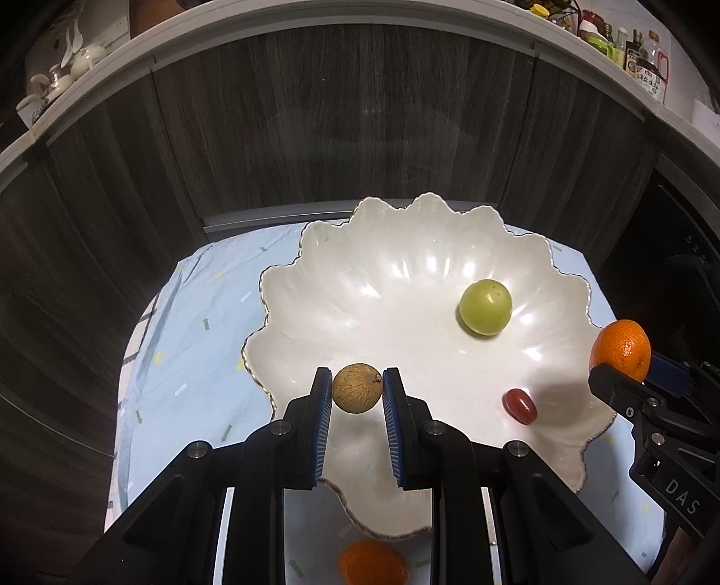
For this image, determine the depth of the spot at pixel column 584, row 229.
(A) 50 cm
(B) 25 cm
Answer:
A
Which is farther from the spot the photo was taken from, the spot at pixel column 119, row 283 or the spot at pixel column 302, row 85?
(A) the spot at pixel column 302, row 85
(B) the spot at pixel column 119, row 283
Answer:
B
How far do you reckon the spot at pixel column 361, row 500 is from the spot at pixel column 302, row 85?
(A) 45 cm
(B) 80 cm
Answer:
A
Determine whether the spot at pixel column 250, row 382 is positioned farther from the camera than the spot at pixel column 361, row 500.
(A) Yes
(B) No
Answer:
A
